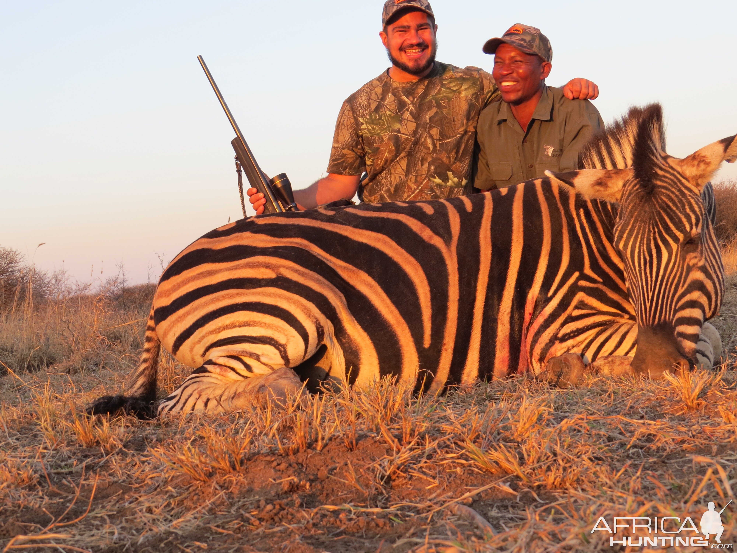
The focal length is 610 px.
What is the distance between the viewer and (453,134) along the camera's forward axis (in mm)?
5832

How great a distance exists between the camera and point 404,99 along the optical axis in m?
6.01

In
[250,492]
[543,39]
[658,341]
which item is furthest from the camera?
[543,39]

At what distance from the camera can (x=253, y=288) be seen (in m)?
3.29

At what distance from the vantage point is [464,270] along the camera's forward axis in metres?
3.52

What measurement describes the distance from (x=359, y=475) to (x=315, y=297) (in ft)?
4.52

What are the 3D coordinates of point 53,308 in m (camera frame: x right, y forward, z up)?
(-4.46, 8.67, -0.45)

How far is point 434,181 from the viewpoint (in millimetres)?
5902

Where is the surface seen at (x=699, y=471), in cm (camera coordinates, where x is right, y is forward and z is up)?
(102, 189, -60)

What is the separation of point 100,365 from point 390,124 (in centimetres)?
346

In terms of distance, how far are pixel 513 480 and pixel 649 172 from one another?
78.2 inches

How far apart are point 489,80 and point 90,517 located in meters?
5.18

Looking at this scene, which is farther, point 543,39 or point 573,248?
point 543,39

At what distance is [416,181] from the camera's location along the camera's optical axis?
6.00 m

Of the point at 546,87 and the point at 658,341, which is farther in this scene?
the point at 546,87

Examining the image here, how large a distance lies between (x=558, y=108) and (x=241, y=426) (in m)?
4.16

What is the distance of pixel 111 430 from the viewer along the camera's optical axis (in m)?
2.71

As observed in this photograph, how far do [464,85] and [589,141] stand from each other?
7.58 feet

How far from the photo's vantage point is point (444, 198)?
5.31 m

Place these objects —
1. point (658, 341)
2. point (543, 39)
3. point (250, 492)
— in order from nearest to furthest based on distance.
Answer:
point (250, 492) < point (658, 341) < point (543, 39)

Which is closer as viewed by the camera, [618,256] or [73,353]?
[618,256]

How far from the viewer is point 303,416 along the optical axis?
2.31m

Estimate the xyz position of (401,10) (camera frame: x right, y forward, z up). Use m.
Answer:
(0.32, 6.04, 2.62)
